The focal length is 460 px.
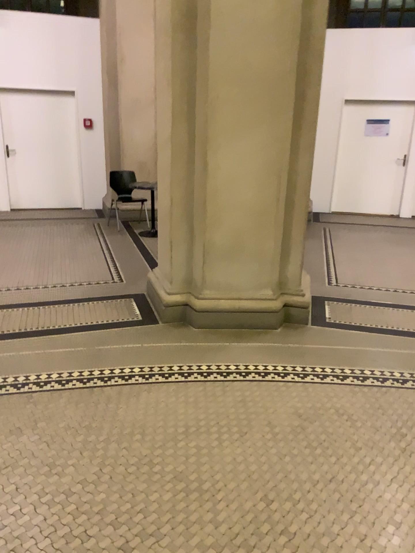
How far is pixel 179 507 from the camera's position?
6.11 ft

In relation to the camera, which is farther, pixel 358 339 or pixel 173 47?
pixel 358 339

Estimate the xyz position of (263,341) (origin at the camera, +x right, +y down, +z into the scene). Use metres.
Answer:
(0.42, 0.52, 3.32)

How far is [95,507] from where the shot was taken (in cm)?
185

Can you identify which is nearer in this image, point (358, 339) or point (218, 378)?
point (218, 378)

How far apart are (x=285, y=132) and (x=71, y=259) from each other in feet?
9.14

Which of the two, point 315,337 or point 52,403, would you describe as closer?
point 52,403

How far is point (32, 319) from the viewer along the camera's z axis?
3.58 metres

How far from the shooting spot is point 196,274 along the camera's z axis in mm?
3568

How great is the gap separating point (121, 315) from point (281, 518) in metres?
2.22

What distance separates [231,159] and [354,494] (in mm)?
2226

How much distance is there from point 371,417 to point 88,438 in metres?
1.51

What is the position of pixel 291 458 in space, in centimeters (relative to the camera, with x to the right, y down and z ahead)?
(40, 89, 217)

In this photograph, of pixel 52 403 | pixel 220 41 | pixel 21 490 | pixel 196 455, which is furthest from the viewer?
pixel 220 41

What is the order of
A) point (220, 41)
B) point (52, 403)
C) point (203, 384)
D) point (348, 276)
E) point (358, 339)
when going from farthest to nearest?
1. point (348, 276)
2. point (358, 339)
3. point (220, 41)
4. point (203, 384)
5. point (52, 403)

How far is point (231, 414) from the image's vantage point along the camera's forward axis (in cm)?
249

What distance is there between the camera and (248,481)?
6.60 ft

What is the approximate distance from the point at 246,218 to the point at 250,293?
0.60m

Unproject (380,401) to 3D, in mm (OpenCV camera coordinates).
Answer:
(1007, 761, 2643)

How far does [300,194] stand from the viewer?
342 centimetres

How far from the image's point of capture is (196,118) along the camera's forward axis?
322cm

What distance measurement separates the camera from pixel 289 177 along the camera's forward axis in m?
3.36

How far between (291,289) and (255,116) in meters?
1.39
